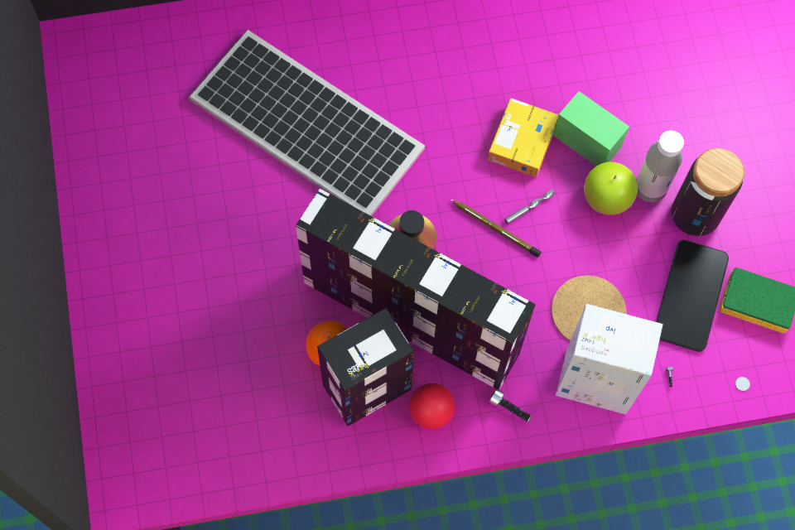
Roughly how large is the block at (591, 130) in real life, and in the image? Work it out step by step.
Real size ≈ 9.1 cm
Edges: (562, 110), (618, 150)
Size in pixels = √((618 - 562)² + (150 - 110)²) = 69 px
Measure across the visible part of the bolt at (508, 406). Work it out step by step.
Real size ≈ 5.5 cm
Edges: (492, 395), (528, 419)
Size in pixels = √((528 - 492)² + (419 - 395)²) = 43 px
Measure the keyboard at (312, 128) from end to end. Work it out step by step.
Real size ≈ 30.2 cm
Edges: (216, 65), (397, 183)
Size in pixels = √((397 - 216)² + (183 - 65)²) = 216 px
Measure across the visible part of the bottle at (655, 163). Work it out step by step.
Real size ≈ 4.3 cm
Edges: (645, 158), (675, 173)
Size in pixels = √((675 - 645)² + (173 - 158)²) = 34 px
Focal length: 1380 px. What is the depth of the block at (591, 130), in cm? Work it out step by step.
Depth = focal length × real size / size in pixels = 1380 × 9.1 / 69 = 182.0 cm
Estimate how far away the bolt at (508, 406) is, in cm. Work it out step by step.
Depth = focal length × real size / size in pixels = 1380 × 5.5 / 43 = 176.5 cm
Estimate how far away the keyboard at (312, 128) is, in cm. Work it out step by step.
Depth = focal length × real size / size in pixels = 1380 × 30.2 / 216 = 192.9 cm
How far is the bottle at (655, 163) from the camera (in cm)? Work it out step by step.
Depth = focal length × real size / size in pixels = 1380 × 4.3 / 34 = 174.5 cm
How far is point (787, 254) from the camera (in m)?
1.812
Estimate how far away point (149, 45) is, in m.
1.911
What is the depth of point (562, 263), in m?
1.804
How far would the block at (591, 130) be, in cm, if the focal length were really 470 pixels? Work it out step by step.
Depth = focal length × real size / size in pixels = 470 × 9.1 / 69 = 62.0 cm
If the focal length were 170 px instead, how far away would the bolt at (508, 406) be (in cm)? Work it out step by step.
Depth = focal length × real size / size in pixels = 170 × 5.5 / 43 = 21.7 cm
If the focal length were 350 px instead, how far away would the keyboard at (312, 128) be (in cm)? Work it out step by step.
Depth = focal length × real size / size in pixels = 350 × 30.2 / 216 = 48.9 cm
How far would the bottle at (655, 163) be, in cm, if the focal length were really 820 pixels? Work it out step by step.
Depth = focal length × real size / size in pixels = 820 × 4.3 / 34 = 103.7 cm
